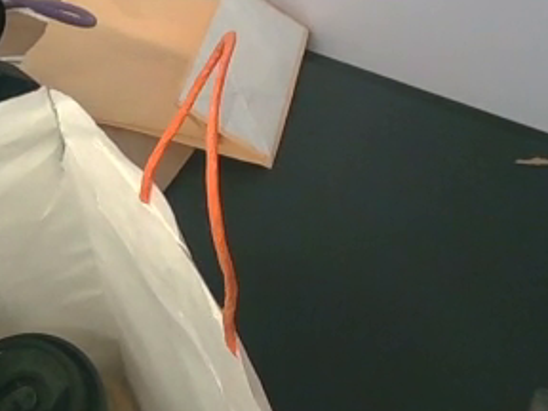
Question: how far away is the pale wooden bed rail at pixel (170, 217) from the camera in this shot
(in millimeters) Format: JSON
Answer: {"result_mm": null}

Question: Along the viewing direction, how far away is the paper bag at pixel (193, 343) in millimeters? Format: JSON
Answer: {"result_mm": 307}

